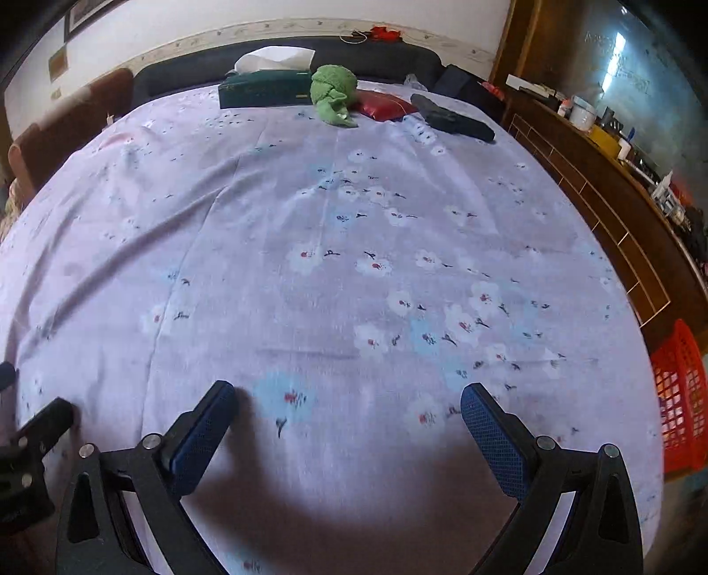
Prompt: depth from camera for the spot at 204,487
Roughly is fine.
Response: Estimated at 86 millimeters.

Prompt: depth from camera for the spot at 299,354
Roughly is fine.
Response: Estimated at 127 millimeters.

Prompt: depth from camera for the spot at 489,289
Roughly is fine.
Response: Estimated at 162 millimeters.

